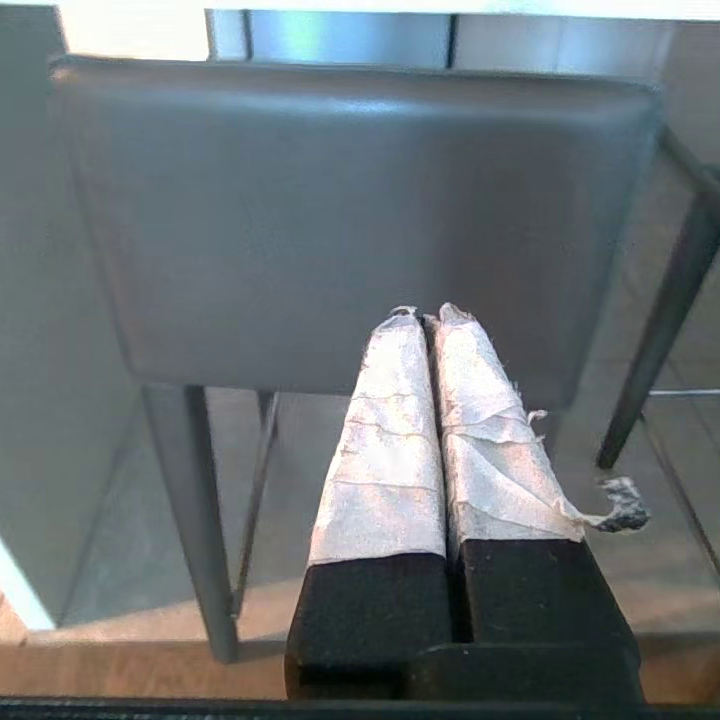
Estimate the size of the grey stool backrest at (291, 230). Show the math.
Physical span: about 35.5 cm
Edge pixels: (88, 221), (616, 245)
Apparent span = sqrt((616 - 88)^2 + (245 - 221)^2) = 529 px
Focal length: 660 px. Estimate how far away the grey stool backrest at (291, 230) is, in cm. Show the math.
Distance = focal length * physical span / apparent span = 660 * 35.5 / 529 = 44.3 cm
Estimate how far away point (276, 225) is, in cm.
43.5
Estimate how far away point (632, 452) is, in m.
1.206
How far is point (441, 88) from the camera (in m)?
0.376
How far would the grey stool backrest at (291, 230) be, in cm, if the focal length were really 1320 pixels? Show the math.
Distance = focal length * physical span / apparent span = 1320 * 35.5 / 529 = 88.6 cm
